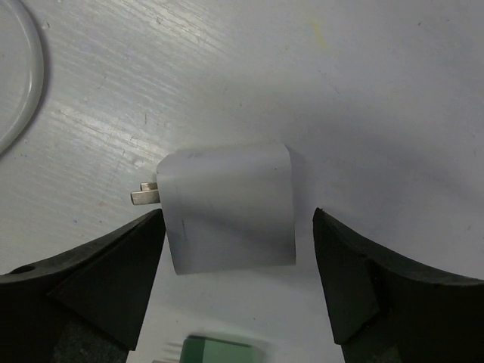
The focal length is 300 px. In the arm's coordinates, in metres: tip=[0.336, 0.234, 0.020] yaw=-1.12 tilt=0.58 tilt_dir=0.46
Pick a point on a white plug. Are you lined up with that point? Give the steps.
White plug: at (228, 212)
Spot straight below the gripper: (237, 216)
Error right in the picture ≈ -0.002 m
Error up in the picture ≈ 0.011 m
Picture right, in the arm's axes = (cos(yaw), sin(yaw)) = (cos(-1.12), sin(-1.12)) = (0.436, -0.900)
Picture up, in the arm's axes = (-sin(yaw), cos(yaw)) = (0.900, 0.436)
Move = error right × picture right + error up × picture up = -0.002 × (0.436, -0.900) + 0.011 × (0.900, 0.436) = (0.009, 0.007) m
Target = tip + move = (0.336, 0.234) + (0.009, 0.007) = (0.345, 0.241) m
Length of the move = √(0.009² + 0.007²) = 0.011 m
Lined up (within 0.02 m)? 0.011 < 0.02, so yes
